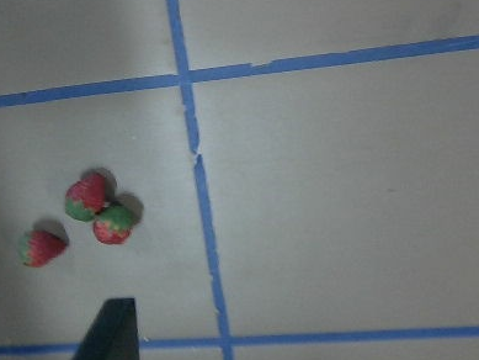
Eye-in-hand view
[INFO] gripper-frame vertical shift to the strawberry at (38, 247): down: 0.094 m
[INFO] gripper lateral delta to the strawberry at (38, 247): left: 0.201 m
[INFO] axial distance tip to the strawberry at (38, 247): 0.301 m
